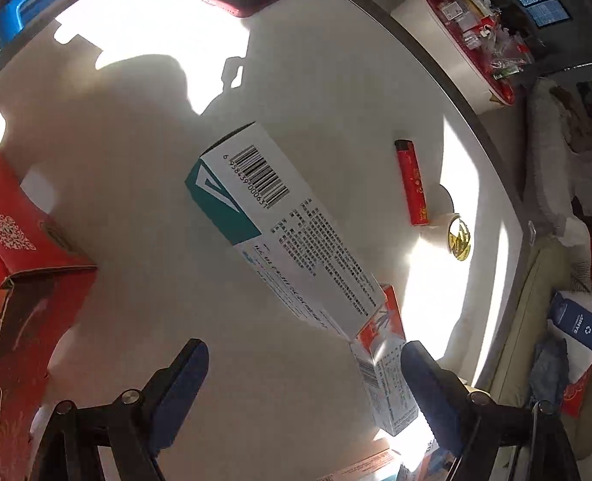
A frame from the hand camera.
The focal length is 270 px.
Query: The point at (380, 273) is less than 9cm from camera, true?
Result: no
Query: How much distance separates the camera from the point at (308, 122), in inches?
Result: 6.9
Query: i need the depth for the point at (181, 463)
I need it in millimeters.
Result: 121
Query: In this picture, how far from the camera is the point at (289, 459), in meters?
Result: 0.150
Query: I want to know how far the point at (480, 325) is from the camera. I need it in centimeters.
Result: 24.8
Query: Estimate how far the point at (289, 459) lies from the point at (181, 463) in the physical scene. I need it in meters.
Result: 0.082
